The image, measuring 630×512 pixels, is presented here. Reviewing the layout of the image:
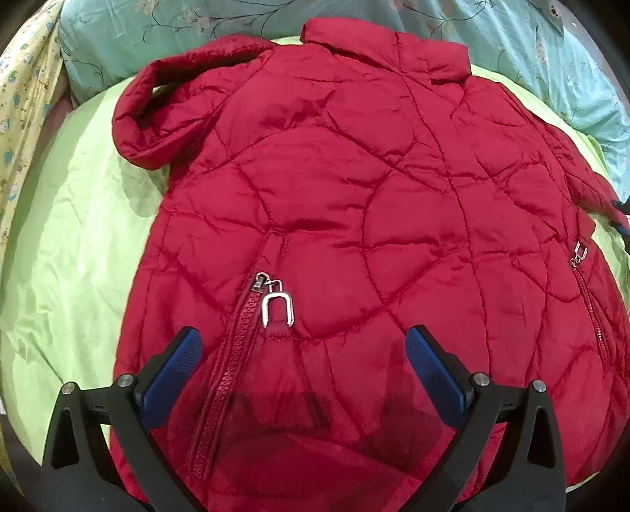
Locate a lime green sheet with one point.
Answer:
(71, 243)

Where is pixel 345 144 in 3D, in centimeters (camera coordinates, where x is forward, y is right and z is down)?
(16.9, 3.2, -8.6)

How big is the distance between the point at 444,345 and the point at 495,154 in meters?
0.208

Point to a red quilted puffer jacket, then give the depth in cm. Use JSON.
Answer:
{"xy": [354, 197], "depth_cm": 15.5}

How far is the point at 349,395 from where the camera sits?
108mm

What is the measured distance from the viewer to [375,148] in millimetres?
170

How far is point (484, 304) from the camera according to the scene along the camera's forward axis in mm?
129

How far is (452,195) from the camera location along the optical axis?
0.528ft

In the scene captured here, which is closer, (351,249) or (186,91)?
(351,249)

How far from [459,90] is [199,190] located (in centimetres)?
35.4

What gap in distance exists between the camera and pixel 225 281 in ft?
0.454

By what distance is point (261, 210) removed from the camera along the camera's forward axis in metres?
0.157

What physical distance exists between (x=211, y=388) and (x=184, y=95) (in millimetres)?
245

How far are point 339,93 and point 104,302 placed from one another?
0.924ft

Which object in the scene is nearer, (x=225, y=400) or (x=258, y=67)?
(x=225, y=400)

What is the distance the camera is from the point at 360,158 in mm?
165

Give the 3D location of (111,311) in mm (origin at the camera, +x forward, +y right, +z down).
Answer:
(156, -164, 46)

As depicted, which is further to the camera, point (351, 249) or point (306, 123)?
point (306, 123)

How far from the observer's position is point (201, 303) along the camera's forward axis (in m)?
0.131
